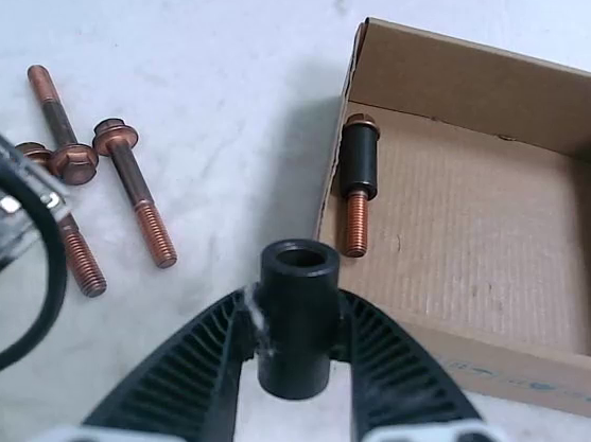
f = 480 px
- distance from camera to the black sleeve at pixel 298,316? A rough figure will do. Answer in a sentence.
- The camera is 113 millimeters from the black sleeve at pixel 298,316.
- 380 millimeters — is the spot at pixel 264,243 closer than that to the camera?
- Yes
- Range to the cardboard box at pixel 472,78? A rough figure will do. Tell me briefly.
- Close to 240 millimeters.
- is the camera less than 400 millimeters away from the spot at pixel 187,191
- Yes
